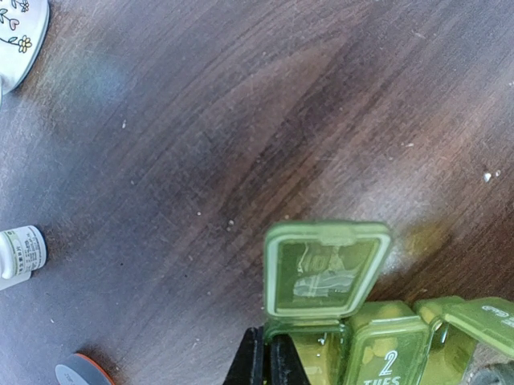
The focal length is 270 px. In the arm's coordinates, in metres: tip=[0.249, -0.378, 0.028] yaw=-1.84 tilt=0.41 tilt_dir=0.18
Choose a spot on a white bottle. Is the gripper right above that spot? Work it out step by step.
White bottle: pixel (30, 253)
Where the gripper would land: (267, 340)
Offset right in the picture ≈ -0.151 m
Offset up in the picture ≈ 0.018 m
Picture right, in the arm's axes = (cos(yaw), sin(yaw)) = (cos(-1.84), sin(-1.84)) = (-0.266, -0.964)
Picture up, in the arm's axes = (-sin(yaw), cos(yaw)) = (0.964, -0.266)
Move = offset right × picture right + offset up × picture up = -0.151 × (-0.266, -0.964) + 0.018 × (0.964, -0.266) = (0.058, 0.141) m
New position = tip + move = (0.249, -0.378) + (0.058, 0.141) = (0.307, -0.237) m
Length of the move = √(0.058² + 0.141²) = 0.152 m
Lined up (within 0.02 m)? 0.152 ≥ 0.02, so no
